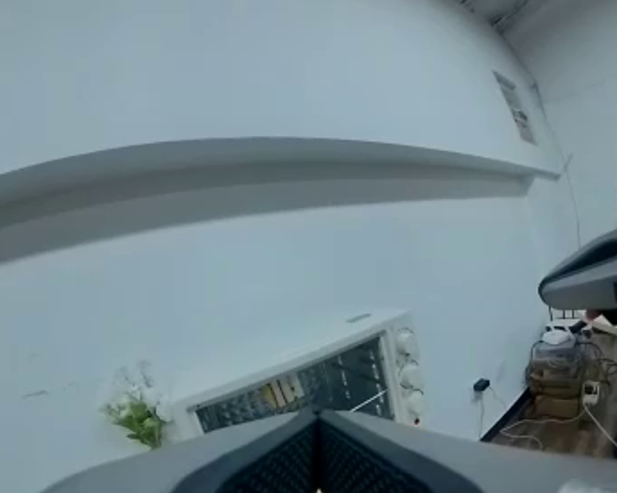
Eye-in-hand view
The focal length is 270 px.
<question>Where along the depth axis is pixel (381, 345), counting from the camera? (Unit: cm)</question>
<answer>It's 44.1 centimetres away.</answer>
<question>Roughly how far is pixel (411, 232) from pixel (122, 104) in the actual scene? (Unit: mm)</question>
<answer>My estimate is 1023 millimetres.</answer>
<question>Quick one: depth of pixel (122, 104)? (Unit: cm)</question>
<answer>That's 53.5 centimetres.</answer>
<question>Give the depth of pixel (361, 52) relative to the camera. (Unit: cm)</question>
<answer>Roughly 91.7 centimetres.</answer>
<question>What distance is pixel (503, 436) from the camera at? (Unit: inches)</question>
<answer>The depth is 41.7 inches.</answer>
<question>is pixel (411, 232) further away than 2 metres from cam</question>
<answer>No.</answer>
